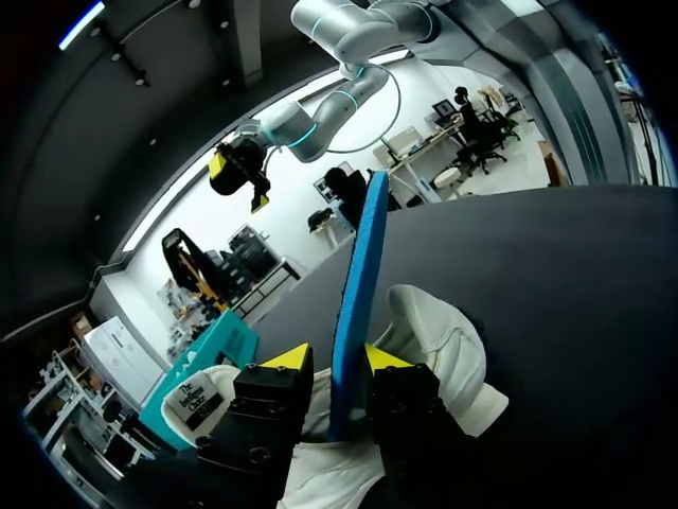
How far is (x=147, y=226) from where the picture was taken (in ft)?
7.877

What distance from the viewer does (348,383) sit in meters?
0.099

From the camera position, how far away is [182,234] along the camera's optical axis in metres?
2.022

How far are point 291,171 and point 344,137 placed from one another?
0.993m

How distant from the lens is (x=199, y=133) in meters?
2.284

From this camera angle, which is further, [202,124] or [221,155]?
[202,124]

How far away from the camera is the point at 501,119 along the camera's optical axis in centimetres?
248.9

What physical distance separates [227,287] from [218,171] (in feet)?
8.040

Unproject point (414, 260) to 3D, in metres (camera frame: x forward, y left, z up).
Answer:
(0.406, -0.146, -0.001)

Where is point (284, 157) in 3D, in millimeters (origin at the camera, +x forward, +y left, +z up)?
(2985, 778, 1503)

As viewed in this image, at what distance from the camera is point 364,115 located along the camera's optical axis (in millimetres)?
3111

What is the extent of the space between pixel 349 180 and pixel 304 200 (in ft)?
4.563

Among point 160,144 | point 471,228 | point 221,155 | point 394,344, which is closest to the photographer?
point 394,344

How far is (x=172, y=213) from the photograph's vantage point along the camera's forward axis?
264.3 centimetres

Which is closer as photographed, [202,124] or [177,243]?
[177,243]

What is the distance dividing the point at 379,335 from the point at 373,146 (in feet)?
11.518

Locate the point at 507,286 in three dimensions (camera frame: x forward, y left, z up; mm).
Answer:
(195, -190, -30)

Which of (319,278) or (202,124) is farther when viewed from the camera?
(202,124)

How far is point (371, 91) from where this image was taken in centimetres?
57.0

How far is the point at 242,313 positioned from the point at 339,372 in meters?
3.314

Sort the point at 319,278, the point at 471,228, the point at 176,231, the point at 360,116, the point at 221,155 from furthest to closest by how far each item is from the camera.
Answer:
the point at 360,116
the point at 176,231
the point at 319,278
the point at 471,228
the point at 221,155

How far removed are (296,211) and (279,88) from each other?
1.910 metres

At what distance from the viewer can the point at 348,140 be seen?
3.117 m
